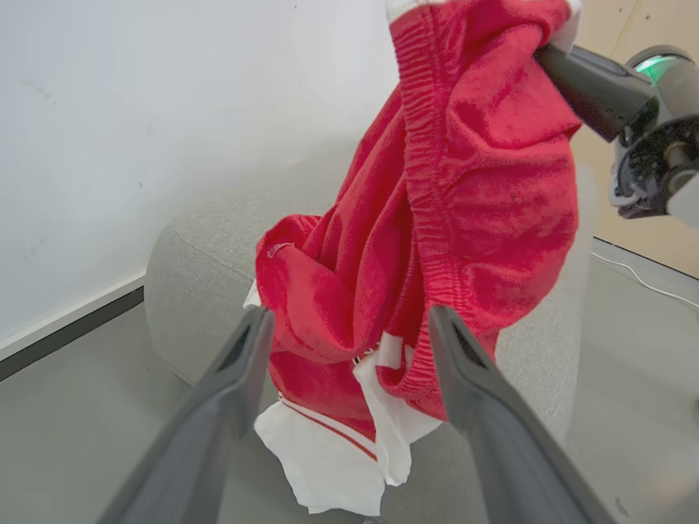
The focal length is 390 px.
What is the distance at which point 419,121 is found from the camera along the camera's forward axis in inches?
5.69

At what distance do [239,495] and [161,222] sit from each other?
53.1 centimetres

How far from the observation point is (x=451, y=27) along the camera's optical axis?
0.14m

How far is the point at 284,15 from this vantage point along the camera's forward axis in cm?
84.2

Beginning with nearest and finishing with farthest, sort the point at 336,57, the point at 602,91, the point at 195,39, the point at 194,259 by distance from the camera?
the point at 602,91 → the point at 194,259 → the point at 195,39 → the point at 336,57

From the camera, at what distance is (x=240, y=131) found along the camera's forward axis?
0.87 m

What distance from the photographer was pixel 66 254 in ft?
2.05

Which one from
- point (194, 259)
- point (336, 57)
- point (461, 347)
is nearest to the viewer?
point (461, 347)

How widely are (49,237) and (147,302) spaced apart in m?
0.22

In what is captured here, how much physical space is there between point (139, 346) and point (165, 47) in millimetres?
545

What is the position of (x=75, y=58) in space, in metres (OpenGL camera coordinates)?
(-0.380, 0.284, -0.531)

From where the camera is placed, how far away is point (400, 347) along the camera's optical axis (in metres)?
0.17

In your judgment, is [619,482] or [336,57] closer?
[619,482]

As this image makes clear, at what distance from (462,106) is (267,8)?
821mm

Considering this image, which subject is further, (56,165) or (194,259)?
(56,165)

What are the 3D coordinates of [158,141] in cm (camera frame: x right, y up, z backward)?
(-34.3, 21.7, -69.8)

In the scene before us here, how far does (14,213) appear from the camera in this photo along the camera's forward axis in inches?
20.96

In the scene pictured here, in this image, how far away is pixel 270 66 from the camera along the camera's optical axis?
86.5 cm

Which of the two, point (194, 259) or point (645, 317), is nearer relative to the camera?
point (194, 259)

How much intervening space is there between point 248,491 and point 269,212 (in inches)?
16.65

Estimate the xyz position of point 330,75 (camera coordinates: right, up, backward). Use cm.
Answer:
(-5.1, 50.4, -107.5)

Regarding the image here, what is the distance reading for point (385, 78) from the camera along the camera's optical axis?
136.1 cm

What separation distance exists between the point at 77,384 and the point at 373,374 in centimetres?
70.8
